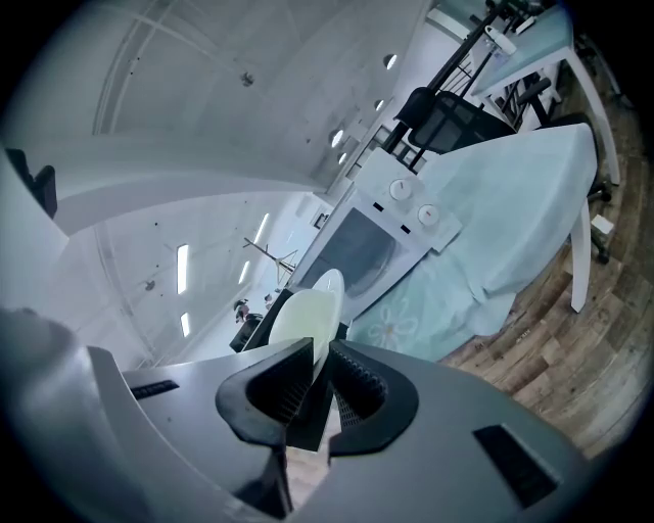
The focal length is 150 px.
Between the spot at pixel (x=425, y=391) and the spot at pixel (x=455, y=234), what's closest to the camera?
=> the spot at pixel (x=425, y=391)
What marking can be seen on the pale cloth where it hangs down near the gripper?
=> A pale flower
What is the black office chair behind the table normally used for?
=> It is used for sitting on, usually at a desk.
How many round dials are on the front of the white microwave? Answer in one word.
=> Two
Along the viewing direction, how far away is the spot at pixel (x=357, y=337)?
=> approx. 0.405 m
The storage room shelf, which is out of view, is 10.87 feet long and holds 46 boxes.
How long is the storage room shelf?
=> 10.87 feet
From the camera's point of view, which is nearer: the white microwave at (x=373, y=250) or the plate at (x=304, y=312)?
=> the plate
